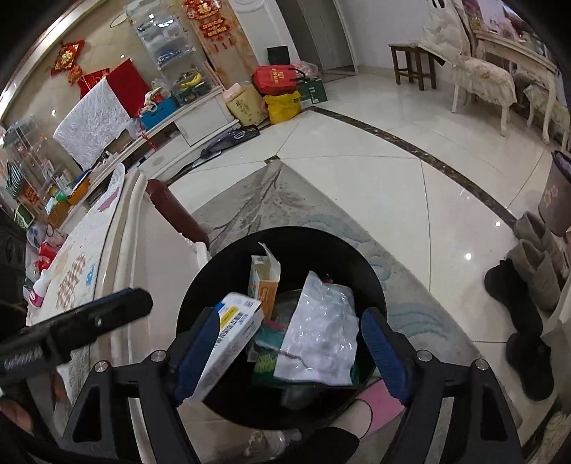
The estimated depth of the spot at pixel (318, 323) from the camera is 20.1 centimetres.
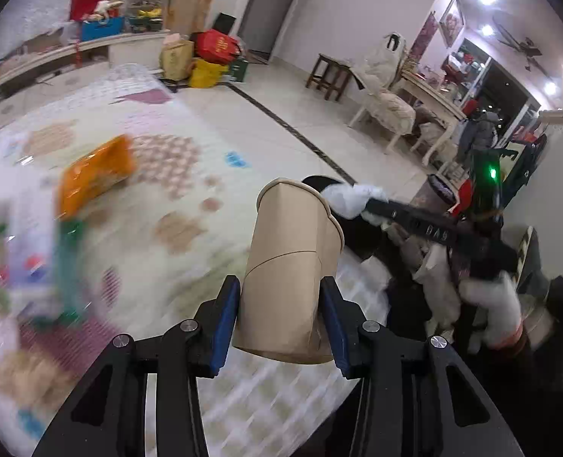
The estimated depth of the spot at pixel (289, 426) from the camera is 13.0 centimetres.
